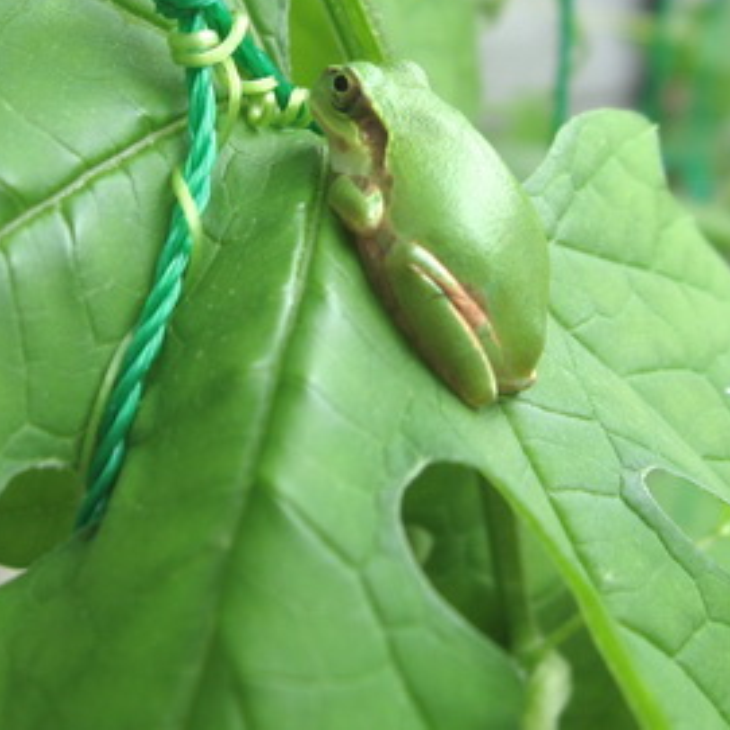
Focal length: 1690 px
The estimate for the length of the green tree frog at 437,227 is 3 cm.
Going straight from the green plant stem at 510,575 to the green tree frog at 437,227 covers 4 cm.
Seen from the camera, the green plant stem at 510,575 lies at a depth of 17 cm.
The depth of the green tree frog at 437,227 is 15 cm.
